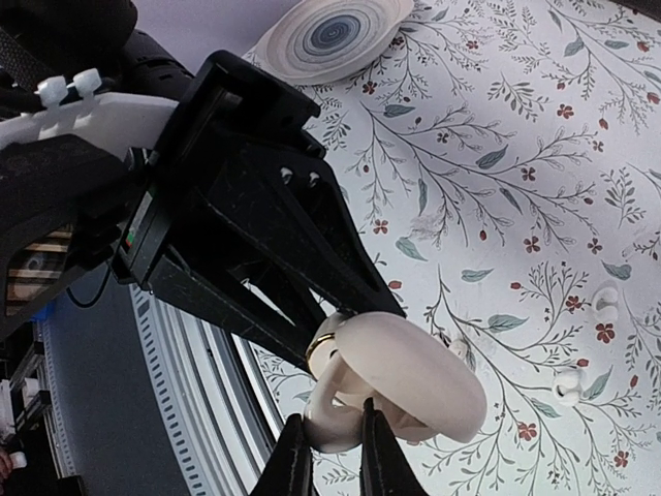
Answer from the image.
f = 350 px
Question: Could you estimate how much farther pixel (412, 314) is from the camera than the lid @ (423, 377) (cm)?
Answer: 19.9 cm

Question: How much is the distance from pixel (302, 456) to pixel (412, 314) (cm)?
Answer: 22.2 cm

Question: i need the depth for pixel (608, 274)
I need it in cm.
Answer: 21.7 cm

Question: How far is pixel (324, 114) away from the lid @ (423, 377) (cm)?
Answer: 34.8 cm

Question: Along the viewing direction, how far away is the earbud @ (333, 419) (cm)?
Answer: 8.5 cm

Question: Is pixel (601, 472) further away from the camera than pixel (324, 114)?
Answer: No

